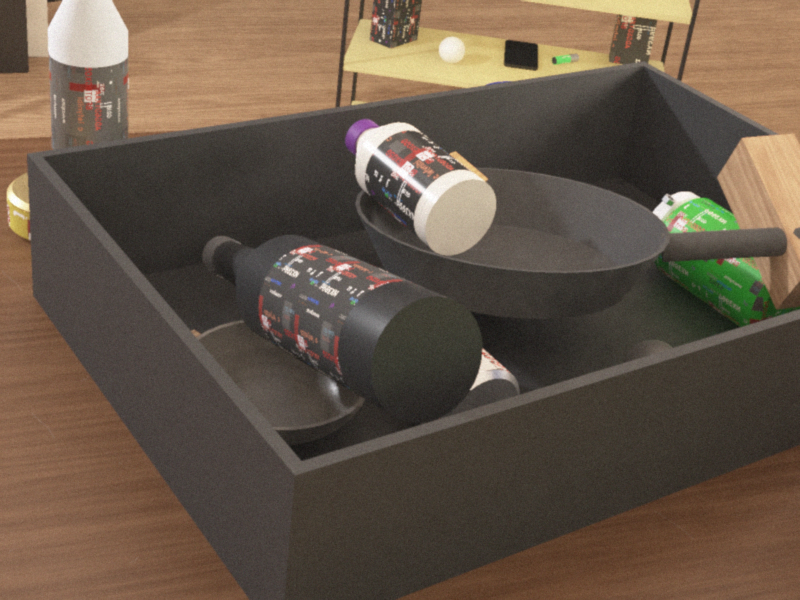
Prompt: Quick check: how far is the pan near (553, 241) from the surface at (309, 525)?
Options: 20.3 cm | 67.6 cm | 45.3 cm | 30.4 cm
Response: 45.3 cm

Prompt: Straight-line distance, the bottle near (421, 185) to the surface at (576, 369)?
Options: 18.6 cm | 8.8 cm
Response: 18.6 cm

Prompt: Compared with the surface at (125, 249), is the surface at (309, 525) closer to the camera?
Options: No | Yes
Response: Yes

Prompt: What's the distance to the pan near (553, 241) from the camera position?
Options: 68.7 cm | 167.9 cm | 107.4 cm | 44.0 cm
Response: 107.4 cm

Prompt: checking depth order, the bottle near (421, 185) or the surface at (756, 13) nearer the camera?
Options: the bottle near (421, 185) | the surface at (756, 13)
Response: the bottle near (421, 185)

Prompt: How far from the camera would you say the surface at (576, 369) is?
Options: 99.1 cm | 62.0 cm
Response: 99.1 cm

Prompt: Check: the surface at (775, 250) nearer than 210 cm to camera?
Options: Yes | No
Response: Yes

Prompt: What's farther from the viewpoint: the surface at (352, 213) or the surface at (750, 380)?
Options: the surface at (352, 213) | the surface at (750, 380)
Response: the surface at (352, 213)

